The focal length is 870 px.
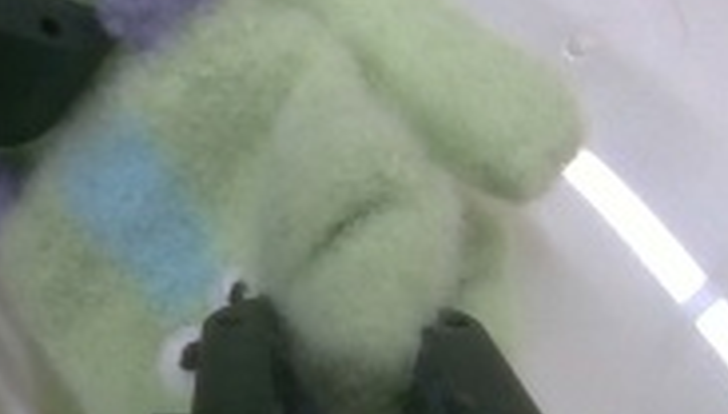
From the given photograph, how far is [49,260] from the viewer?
0.119 m

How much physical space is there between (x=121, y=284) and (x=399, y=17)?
0.188ft

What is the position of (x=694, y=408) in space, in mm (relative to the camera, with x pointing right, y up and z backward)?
(54, -33, -146)

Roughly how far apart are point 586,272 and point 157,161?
0.268 feet

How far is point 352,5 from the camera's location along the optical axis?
13.3 cm

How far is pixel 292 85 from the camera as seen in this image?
118 mm

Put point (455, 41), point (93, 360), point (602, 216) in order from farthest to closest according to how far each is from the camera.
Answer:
point (602, 216) > point (455, 41) > point (93, 360)

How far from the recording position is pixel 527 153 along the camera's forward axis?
0.110 meters

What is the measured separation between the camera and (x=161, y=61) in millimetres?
117

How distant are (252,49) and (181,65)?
10mm

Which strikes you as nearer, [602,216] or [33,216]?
[33,216]

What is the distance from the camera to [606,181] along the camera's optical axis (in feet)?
0.517

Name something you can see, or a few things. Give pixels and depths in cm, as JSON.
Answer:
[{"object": "toy", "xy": [288, 169], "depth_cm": 9.8}]

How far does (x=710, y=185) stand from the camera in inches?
6.09

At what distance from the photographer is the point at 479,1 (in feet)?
0.555

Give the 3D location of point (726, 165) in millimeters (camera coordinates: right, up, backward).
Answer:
(60, 6, -155)
